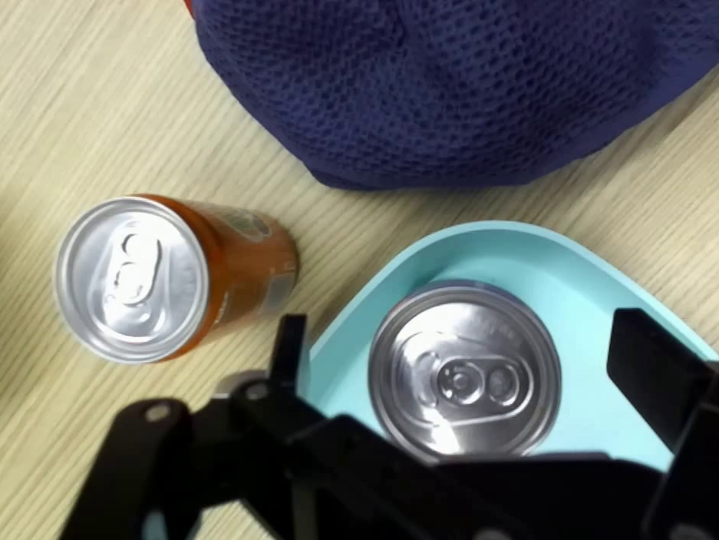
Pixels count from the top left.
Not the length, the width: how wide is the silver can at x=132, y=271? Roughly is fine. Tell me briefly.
The silver can at x=132, y=271 is approximately 5 cm in width.
